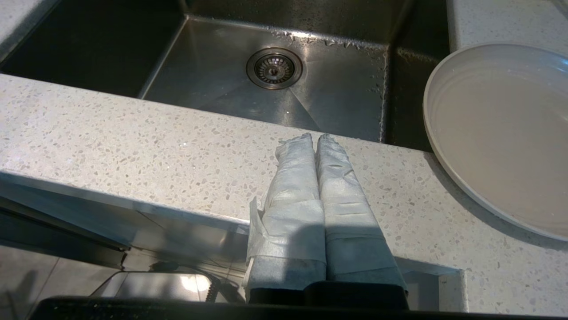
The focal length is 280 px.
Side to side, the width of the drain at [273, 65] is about 11.6cm.
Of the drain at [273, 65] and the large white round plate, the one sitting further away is the drain.
